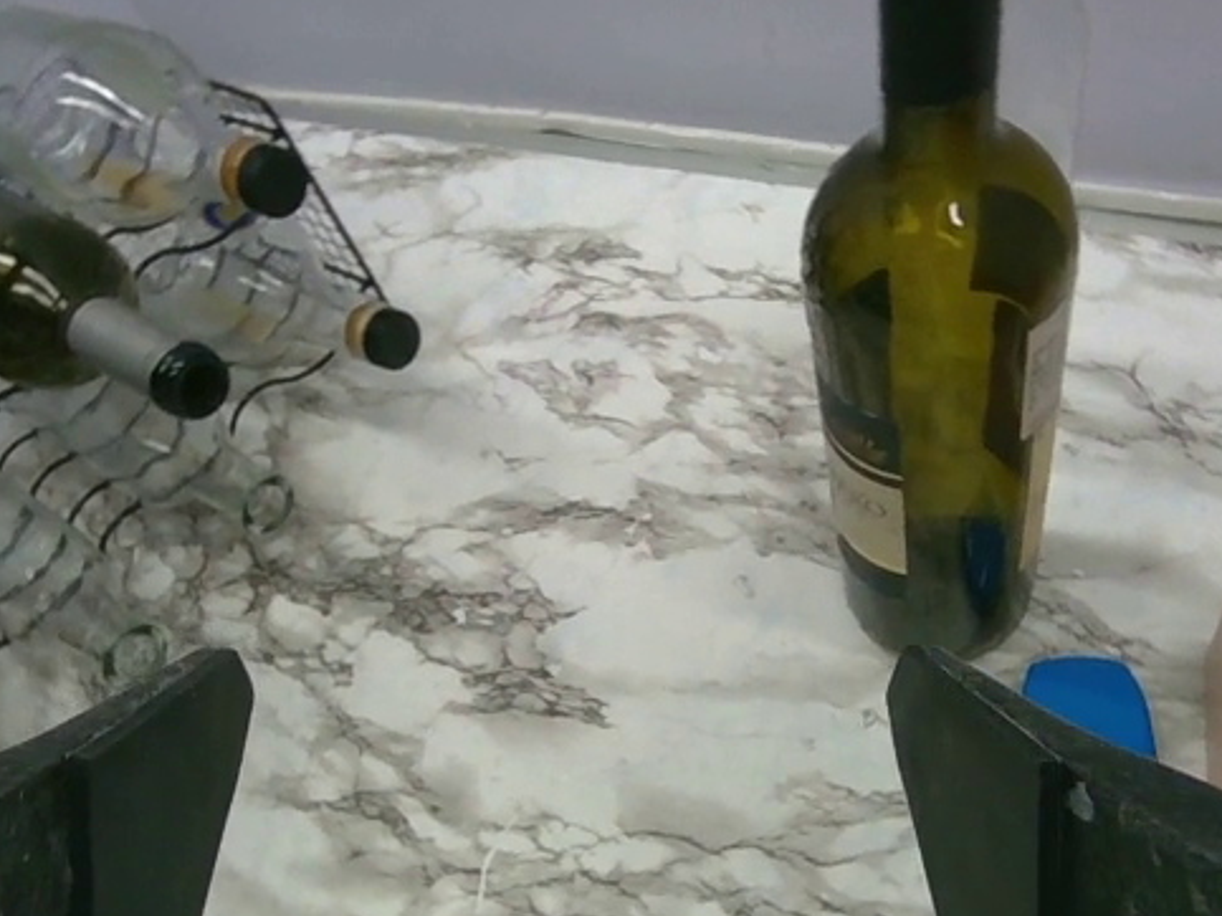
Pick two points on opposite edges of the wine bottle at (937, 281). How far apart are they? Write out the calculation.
True span ~ 7.0 cm
Edge pixels: (803, 268), (1068, 294)
Span in the image = sqrt((1068 - 803)**2 + (294 - 268)**2) = 266 px
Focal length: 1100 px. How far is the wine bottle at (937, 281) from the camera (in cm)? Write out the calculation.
Distance from the camera = focal length * true span / span in the image = 1100 * 7.0 / 266 = 28.9 cm
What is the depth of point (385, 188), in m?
0.698
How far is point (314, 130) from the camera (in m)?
0.760
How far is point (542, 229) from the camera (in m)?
0.639
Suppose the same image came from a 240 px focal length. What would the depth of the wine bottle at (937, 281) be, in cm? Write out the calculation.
Distance from the camera = focal length * true span / span in the image = 240 * 7.0 / 266 = 6.3 cm
